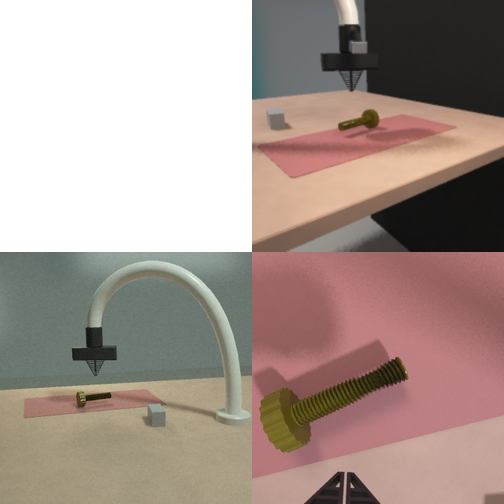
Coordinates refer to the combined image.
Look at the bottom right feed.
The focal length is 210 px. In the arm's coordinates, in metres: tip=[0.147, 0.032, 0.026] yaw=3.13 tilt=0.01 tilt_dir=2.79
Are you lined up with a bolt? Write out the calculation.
Bolt: pixel (293, 416)
Going straight down, the gripper lands at: (347, 405)
Gap right in the picture ≈ -0.040 m
Gap up in the picture ≈ 0.002 m
Picture right, in the arm's axes = (cos(yaw), sin(yaw)) = (cos(3.13), sin(3.13)) = (-1.000, 0.012)
Picture up, in the arm's axes = (-sin(yaw), cos(yaw)) = (-0.012, -1.000)
Move = gap right · picture right + gap up · picture up = -0.040 · (-1.000, 0.012) + 0.002 · (-0.012, -1.000) = (0.040, -0.002) m
New position = tip + move = (0.147, 0.032) + (0.040, -0.002) = (0.187, 0.030) m
Length of the move = √(0.040² + (-0.002)²) = 0.040 m
Lined up (within 0.02 m)? 0.040 ≥ 0.02, so no
